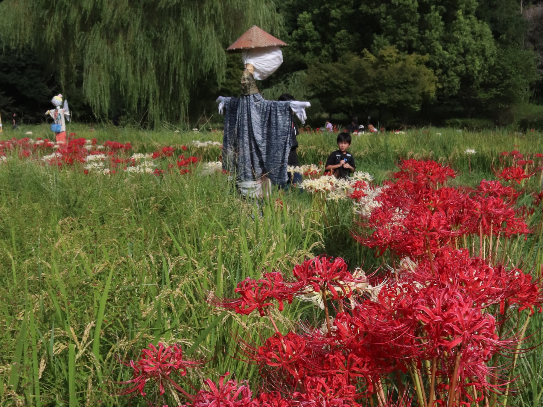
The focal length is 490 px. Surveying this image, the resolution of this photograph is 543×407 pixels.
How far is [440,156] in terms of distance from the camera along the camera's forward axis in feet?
22.8

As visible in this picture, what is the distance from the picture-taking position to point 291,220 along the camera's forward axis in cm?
294

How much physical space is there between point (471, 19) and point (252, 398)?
1222 inches

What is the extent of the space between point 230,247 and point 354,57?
22734 mm

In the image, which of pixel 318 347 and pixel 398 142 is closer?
pixel 318 347

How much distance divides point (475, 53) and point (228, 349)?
29.4m

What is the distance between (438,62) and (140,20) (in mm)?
18586

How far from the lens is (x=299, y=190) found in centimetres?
483

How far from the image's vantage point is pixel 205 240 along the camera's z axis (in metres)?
2.29

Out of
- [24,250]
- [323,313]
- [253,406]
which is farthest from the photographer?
[24,250]

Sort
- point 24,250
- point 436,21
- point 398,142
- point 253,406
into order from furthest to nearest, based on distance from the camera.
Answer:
point 436,21 → point 398,142 → point 24,250 → point 253,406

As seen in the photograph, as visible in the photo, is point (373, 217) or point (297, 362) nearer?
point (297, 362)

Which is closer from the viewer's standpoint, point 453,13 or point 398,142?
point 398,142

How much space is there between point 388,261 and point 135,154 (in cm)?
355

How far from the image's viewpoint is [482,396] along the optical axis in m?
1.04

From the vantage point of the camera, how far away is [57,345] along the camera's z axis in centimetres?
143

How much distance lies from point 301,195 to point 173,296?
3197 millimetres

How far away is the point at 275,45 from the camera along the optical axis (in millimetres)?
4051

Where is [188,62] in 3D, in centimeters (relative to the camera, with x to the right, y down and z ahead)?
(-221, -375, 1312)

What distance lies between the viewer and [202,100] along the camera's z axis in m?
24.3

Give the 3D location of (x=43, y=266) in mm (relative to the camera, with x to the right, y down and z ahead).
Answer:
(-947, 261, 2049)

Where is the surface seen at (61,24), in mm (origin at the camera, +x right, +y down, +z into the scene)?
(-5627, -4787, 13213)

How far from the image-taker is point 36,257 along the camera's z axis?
2.01 metres
